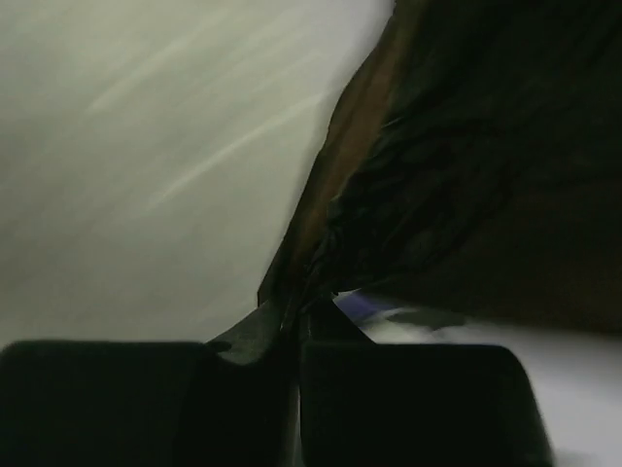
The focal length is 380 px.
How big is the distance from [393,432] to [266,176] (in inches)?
15.03

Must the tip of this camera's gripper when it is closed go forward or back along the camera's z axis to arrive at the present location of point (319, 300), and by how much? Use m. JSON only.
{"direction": "back", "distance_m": 0.039}

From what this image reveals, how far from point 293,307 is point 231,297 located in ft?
0.795

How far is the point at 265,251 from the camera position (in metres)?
0.377

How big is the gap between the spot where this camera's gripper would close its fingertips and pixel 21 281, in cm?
17.8

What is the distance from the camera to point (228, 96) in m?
0.378

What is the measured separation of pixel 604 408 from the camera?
0.493 meters

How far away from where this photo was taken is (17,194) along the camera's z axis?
222mm

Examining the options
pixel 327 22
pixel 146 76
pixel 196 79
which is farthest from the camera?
pixel 327 22

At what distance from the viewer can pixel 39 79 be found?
0.243m

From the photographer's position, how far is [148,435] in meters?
0.029

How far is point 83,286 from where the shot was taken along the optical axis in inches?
9.48

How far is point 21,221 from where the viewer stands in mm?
222

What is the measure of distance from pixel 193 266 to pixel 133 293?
54mm

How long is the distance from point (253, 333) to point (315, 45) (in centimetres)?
52.7

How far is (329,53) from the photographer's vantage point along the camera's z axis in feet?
1.832

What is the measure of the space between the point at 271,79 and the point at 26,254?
12.22 inches

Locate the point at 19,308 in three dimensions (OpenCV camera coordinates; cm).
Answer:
(-16.8, 4.4, 21.3)

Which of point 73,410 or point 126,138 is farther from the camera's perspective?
point 126,138

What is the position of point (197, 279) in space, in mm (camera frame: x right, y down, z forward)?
(-98, 39, 310)

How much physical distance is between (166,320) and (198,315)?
0.028 m

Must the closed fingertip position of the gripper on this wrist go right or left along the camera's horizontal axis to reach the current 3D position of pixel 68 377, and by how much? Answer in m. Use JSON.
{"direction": "left", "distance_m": 0.016}

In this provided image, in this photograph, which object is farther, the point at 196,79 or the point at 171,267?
the point at 196,79

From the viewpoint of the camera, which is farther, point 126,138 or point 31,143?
point 126,138

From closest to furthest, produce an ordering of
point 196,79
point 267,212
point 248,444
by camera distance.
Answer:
point 248,444, point 196,79, point 267,212

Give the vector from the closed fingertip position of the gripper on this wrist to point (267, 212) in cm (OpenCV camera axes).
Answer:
(-4.6, -3.8, 24.1)

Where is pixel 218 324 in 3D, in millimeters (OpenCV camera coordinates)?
(-83, 77, 316)
